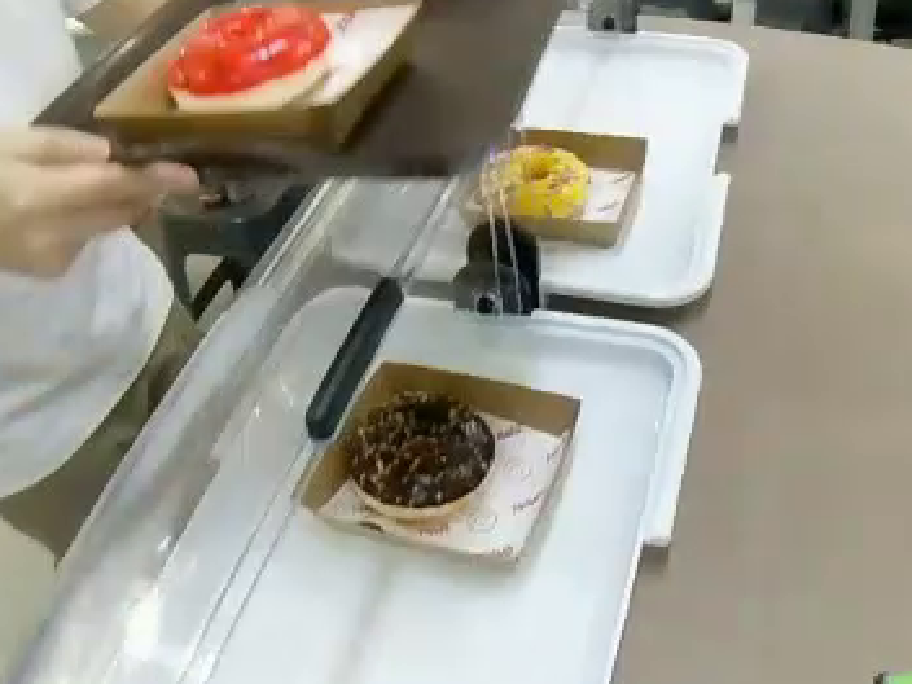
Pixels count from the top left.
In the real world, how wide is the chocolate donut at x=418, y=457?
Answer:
8.9 centimeters.
